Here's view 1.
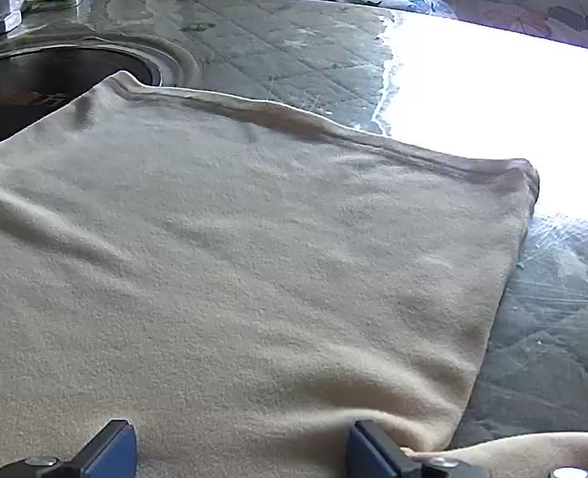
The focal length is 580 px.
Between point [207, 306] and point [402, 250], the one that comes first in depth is point [207, 306].
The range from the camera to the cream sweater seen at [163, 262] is twenty-three centimetres.
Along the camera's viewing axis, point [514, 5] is one hundred seventy-six centimetres out.
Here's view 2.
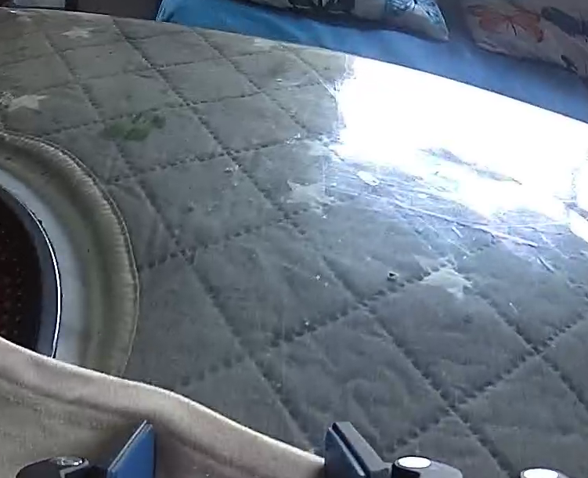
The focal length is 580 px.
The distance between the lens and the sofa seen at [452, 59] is one hundred forty-two centimetres.
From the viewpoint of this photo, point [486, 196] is thirty centimetres away.
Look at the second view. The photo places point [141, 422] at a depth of sixteen centimetres.
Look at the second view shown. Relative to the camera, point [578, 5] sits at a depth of one hundred fifty-two centimetres.
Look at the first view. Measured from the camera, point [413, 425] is seventeen centimetres away.
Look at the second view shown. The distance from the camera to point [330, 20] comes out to one hundred forty-four centimetres.
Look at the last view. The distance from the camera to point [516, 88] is one hundred thirty-six centimetres.
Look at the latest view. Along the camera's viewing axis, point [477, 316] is twenty-three centimetres out.
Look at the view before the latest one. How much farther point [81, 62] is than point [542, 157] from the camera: twelve centimetres.
